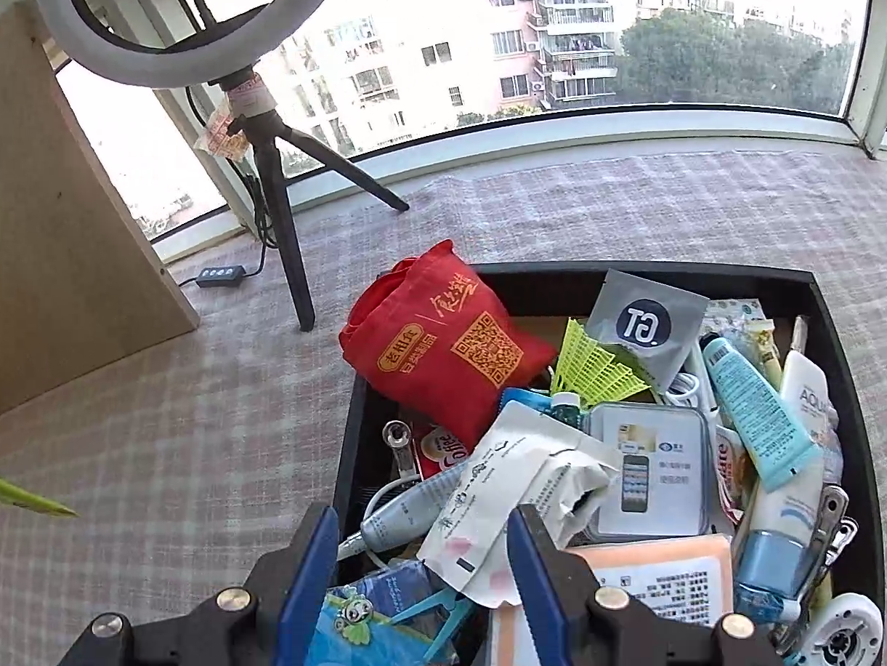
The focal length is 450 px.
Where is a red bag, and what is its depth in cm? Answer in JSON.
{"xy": [446, 348], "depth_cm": 23.9}
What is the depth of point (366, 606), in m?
0.208
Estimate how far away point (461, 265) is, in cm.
27.3
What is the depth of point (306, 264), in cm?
41.1
